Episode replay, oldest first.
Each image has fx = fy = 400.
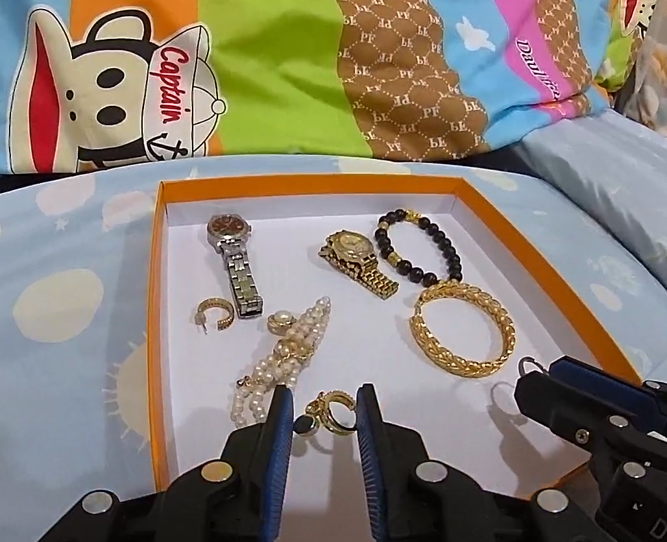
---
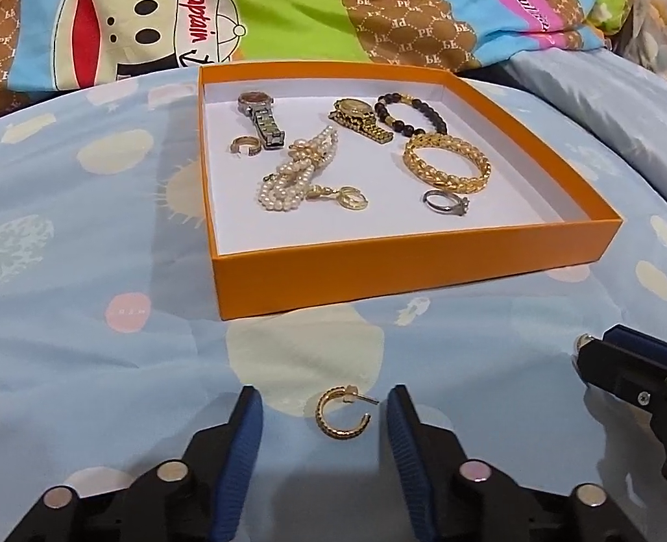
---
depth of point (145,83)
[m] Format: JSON {"answer_m": 0.284}
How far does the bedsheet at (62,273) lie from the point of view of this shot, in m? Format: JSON {"answer_m": 0.147}
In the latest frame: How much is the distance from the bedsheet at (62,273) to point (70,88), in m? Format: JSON {"answer_m": 0.301}
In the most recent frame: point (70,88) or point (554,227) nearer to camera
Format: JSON {"answer": "point (554,227)"}
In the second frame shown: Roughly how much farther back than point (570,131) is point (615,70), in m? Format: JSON {"answer_m": 0.219}
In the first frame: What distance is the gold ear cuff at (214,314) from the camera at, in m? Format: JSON {"answer_m": 0.180}
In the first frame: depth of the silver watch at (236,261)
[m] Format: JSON {"answer_m": 0.199}
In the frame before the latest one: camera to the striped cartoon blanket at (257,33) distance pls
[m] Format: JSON {"answer_m": 0.338}
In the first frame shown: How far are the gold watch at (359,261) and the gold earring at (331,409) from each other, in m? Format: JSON {"answer_m": 0.084}
